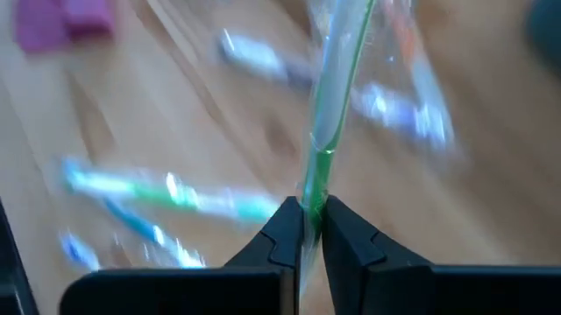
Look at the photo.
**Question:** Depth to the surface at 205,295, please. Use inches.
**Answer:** I'd estimate 1.4 inches.

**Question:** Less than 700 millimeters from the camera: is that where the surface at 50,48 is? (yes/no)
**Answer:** yes

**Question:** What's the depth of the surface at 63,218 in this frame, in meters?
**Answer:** 0.245 meters from the camera.

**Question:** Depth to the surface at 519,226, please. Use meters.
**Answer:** Depth: 0.161 meters.

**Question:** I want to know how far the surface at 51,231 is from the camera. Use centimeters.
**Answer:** 24.6 centimeters or so.

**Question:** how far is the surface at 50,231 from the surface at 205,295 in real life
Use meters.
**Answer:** It comes to 0.292 meters.

